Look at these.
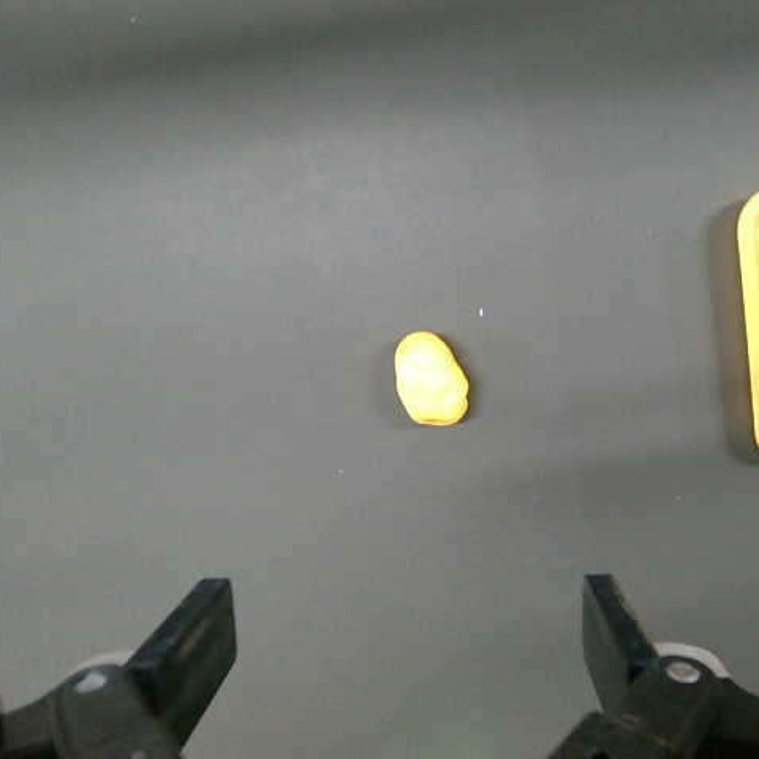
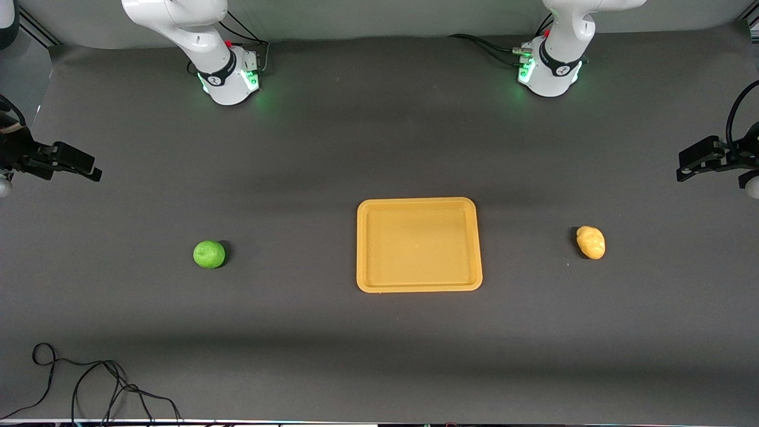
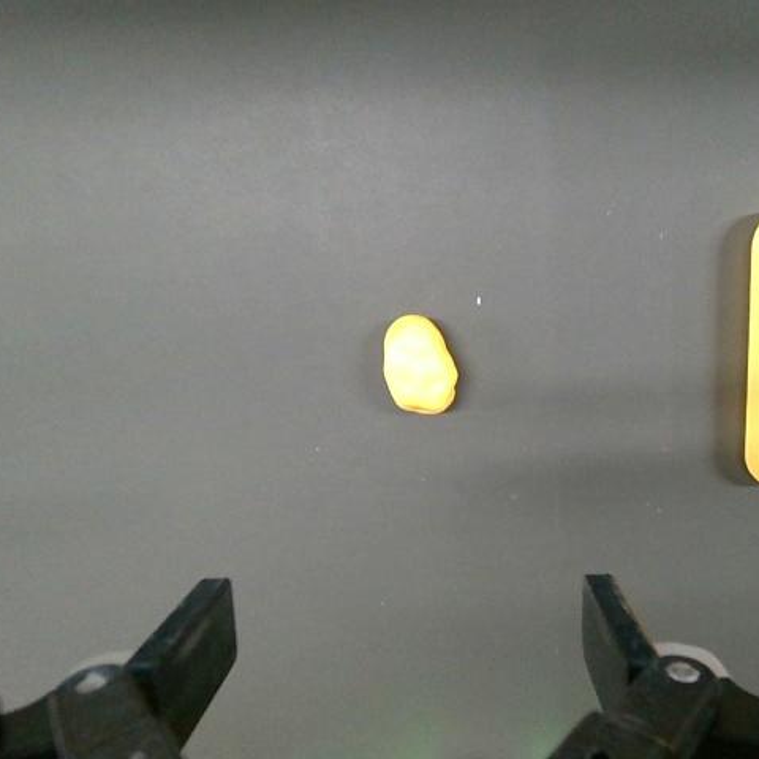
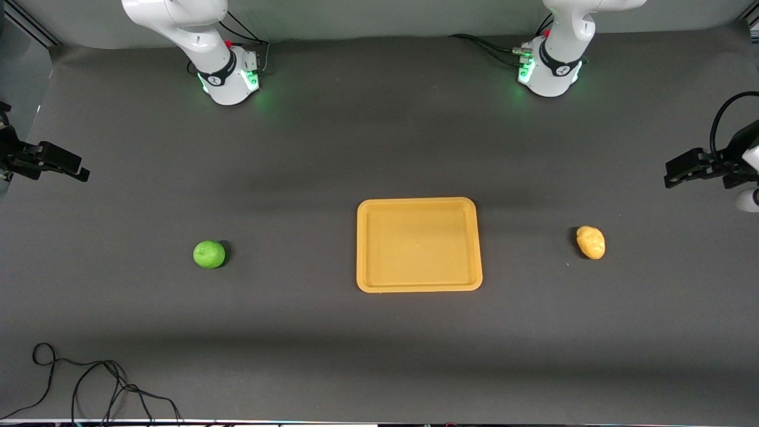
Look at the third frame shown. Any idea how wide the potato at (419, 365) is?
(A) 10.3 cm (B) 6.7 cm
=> B
